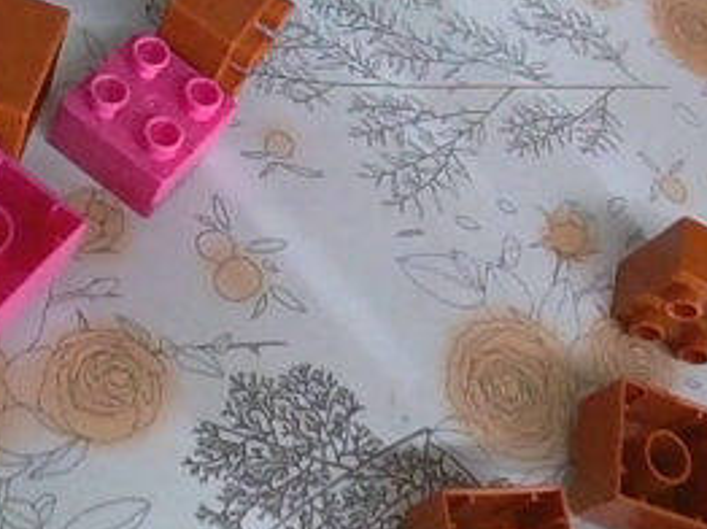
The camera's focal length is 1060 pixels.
### Is the pink brick seen at [138, 125] narrow enough for gripper fingers that max out at 4.2 centimetres?
A: Yes
B: No
A

### Does the pink brick seen at [138, 125] need moving right or left to be centred horizontally in the frame?
A: left
B: right
B

